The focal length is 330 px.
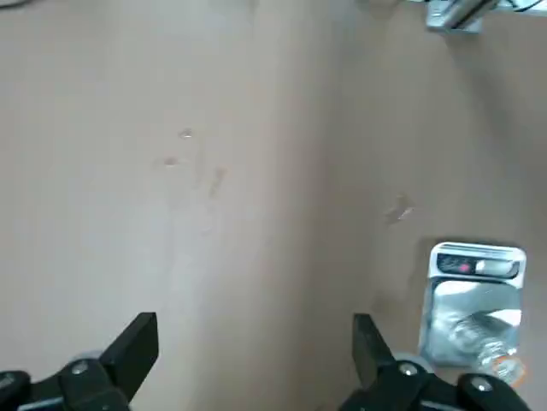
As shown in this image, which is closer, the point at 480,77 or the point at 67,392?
the point at 67,392

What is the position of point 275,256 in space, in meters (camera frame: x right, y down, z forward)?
(0.001, 0.074, 0.535)

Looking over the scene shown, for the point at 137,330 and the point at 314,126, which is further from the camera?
the point at 314,126

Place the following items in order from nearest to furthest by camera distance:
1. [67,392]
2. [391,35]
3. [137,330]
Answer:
[67,392]
[137,330]
[391,35]

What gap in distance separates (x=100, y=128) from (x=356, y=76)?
1.354 feet

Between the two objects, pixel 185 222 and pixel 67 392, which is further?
pixel 185 222

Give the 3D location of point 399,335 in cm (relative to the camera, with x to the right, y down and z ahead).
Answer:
(20.4, 20.5, 54.1)

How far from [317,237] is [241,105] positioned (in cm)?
24.0

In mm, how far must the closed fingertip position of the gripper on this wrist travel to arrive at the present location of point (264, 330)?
414

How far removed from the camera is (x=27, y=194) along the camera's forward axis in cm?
53.0

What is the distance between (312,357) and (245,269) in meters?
0.184

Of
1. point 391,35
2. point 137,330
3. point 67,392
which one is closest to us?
point 67,392

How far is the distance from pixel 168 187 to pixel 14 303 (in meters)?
0.321

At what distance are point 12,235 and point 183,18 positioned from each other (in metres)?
0.444

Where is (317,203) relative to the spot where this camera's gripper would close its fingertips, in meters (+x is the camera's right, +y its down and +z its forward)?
(0.076, -0.062, 0.373)

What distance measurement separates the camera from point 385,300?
53.8 cm

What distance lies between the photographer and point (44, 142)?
52.5 centimetres

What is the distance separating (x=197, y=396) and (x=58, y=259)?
321 millimetres

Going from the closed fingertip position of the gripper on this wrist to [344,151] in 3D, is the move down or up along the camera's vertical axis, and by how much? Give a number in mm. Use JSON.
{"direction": "up", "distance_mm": 143}

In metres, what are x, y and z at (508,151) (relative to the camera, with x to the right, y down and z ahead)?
(0.372, -0.093, 0.523)

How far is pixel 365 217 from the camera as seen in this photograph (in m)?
0.530

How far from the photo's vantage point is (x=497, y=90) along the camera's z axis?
51.7 centimetres

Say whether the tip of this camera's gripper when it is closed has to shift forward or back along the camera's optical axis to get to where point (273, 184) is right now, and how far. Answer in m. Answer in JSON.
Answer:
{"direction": "forward", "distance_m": 0.372}

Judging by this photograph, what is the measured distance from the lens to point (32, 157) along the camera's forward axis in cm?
52.6

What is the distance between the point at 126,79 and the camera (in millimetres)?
518

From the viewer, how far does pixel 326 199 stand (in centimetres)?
52.9

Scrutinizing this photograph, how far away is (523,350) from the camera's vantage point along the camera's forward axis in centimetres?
54.3
